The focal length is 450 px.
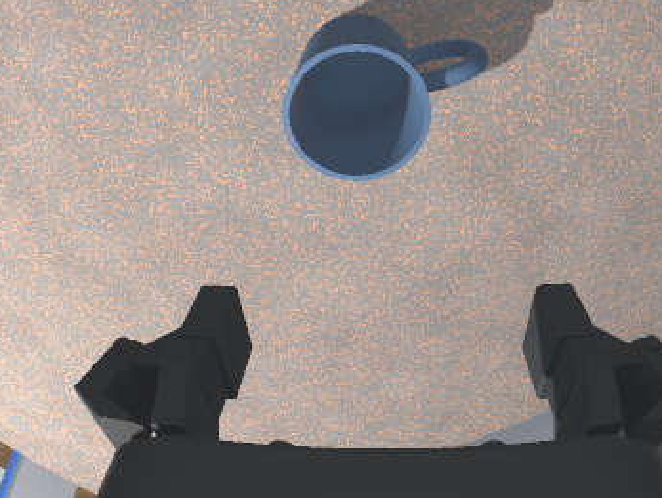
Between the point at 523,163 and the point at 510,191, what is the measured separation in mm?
25

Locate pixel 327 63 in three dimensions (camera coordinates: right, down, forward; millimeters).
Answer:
(-4, -110, 251)

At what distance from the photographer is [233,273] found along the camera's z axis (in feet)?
1.193

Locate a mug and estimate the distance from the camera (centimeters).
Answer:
(367, 96), 26.3 centimeters

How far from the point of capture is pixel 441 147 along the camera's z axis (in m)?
0.286

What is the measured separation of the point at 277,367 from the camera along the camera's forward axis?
1.449ft

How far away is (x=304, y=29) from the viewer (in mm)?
242

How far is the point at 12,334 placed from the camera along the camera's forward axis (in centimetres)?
44.4

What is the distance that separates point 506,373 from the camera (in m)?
0.441

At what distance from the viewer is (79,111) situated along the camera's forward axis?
0.275 meters

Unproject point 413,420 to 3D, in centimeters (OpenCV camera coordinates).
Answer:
(9.6, 20.6, 50.4)

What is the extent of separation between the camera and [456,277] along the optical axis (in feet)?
1.172

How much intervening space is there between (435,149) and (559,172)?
9.6cm
